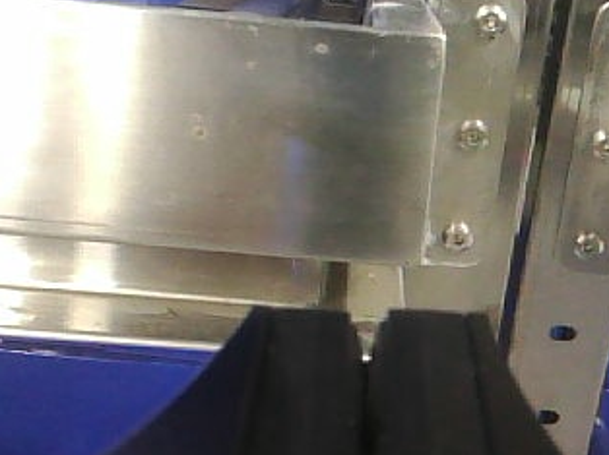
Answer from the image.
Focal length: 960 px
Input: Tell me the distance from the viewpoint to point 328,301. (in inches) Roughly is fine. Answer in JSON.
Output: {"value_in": 13}
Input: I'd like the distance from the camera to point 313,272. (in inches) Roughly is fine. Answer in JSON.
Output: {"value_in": 12}
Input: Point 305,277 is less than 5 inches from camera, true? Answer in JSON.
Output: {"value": false}
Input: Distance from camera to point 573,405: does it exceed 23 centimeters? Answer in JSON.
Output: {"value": true}
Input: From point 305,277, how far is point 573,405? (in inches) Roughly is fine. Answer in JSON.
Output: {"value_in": 8}
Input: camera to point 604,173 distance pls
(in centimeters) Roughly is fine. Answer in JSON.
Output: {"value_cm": 40}
